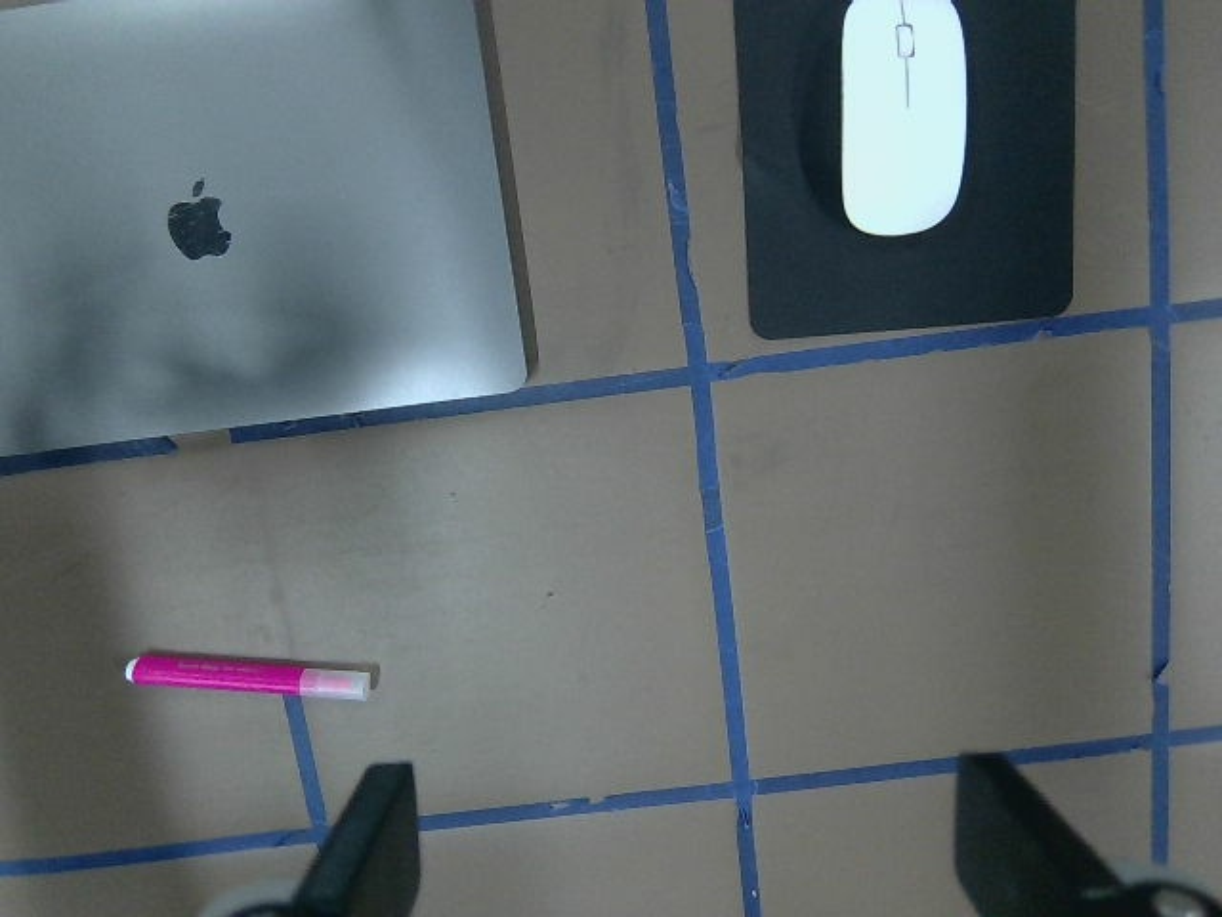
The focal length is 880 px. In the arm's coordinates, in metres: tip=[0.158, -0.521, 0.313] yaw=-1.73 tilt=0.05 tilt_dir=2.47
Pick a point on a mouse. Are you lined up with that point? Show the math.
Mouse: at (902, 46)
Where the gripper would land: (654, 485)
Offset right in the image ≈ 0.119 m
Offset up in the image ≈ 0.213 m
Image right, in the arm's axes = (cos(yaw), sin(yaw)) = (cos(-1.73), sin(-1.73)) = (-0.159, -0.987)
Image up, in the arm's axes = (-sin(yaw), cos(yaw)) = (0.987, -0.159)
Move = offset right * image right + offset up * image up = 0.119 * (-0.159, -0.987) + 0.213 * (0.987, -0.159) = (0.191, -0.151) m
Target = tip + move = (0.158, -0.521) + (0.191, -0.151) = (0.349, -0.672) m
Distance to move = sqrt(0.191^2 + (-0.151)^2) = 0.243 m
Lined up (within 0.02 m)? 0.243 >= 0.02, so no
